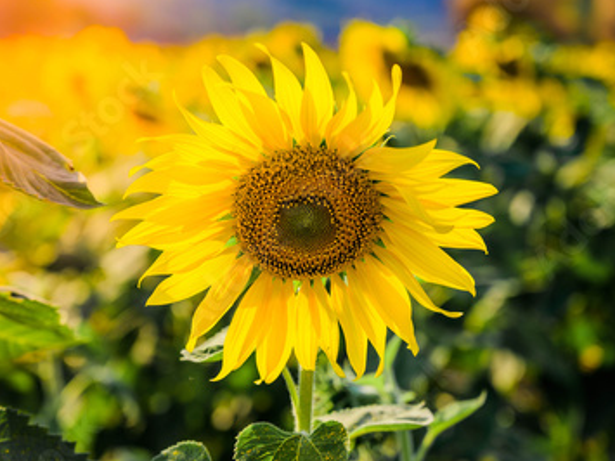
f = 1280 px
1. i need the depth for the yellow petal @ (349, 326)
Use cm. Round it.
71 cm
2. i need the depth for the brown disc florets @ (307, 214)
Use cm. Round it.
75 cm
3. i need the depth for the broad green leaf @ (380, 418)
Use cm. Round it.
69 cm
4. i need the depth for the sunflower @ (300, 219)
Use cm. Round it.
75 cm
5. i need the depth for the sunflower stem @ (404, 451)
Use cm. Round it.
83 cm
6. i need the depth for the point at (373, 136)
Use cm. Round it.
69 cm
